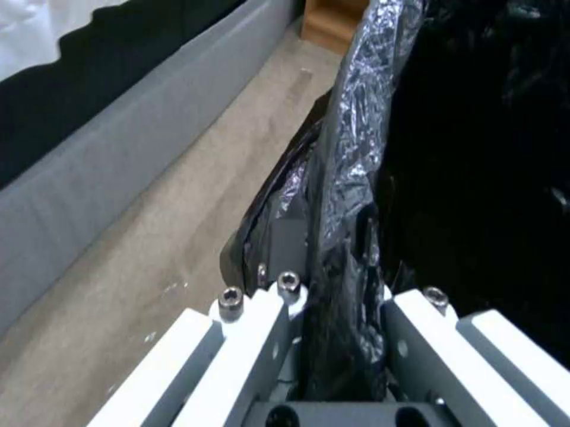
Please tell me the depth of the trash bin seen at 355,178 as seen from the camera. (Unit: meters) Answer in a sentence. It's 0.095 m away.
How far would I have to move to get from the spot at 105,250 to the trash bin seen at 355,178 in a straight line? (Unit: meters) Answer in a sentence. The distance is about 0.599 m.
Estimate the distance between the camera and the spot at 26,316. (Unit: meters) Tell me briefly. 0.472 m, roughly.
which one is more distant the spot at 15,200 or the spot at 271,48
Answer in a sentence. The spot at 271,48 is further.
